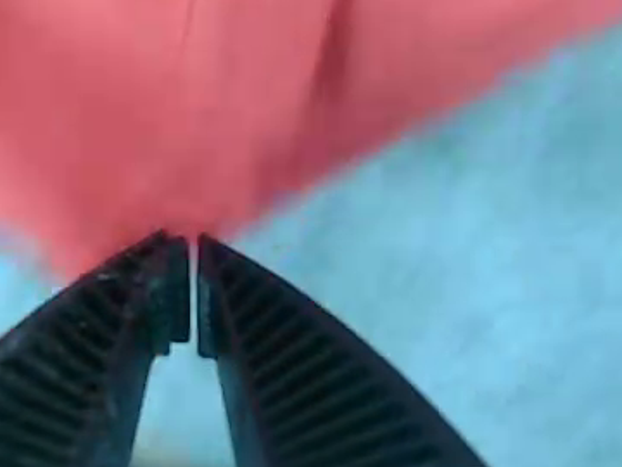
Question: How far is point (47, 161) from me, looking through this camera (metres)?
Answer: That's 0.169 m.

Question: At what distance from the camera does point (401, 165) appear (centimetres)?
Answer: Around 16.4 cm.

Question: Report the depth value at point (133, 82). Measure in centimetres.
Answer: Somewhere near 15.2 cm.

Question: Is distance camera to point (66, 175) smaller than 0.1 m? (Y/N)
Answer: N

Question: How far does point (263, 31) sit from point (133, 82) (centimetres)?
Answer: Estimated: 2.9 cm.

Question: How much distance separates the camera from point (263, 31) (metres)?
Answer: Its depth is about 0.141 m.

